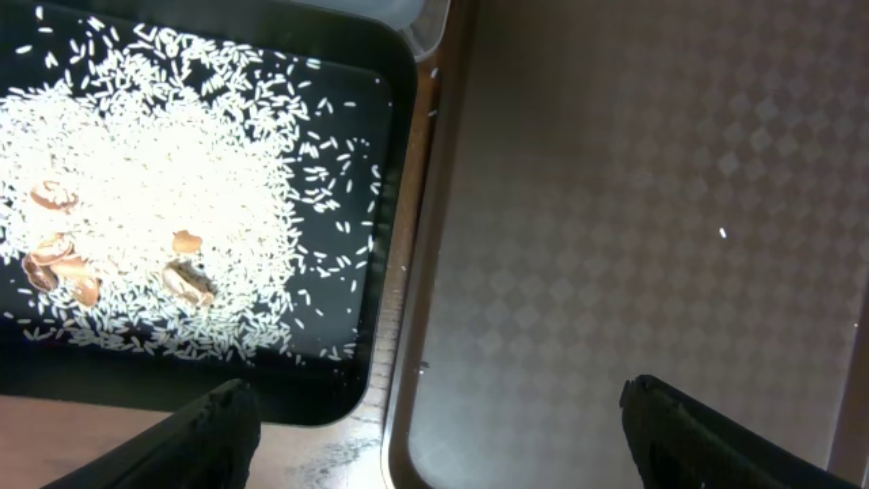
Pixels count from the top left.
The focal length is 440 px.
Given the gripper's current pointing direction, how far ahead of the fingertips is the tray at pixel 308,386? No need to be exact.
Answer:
~11 centimetres.
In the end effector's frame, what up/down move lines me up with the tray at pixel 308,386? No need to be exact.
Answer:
10 centimetres down.
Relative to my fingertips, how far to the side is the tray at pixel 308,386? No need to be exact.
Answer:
7 centimetres to the left.
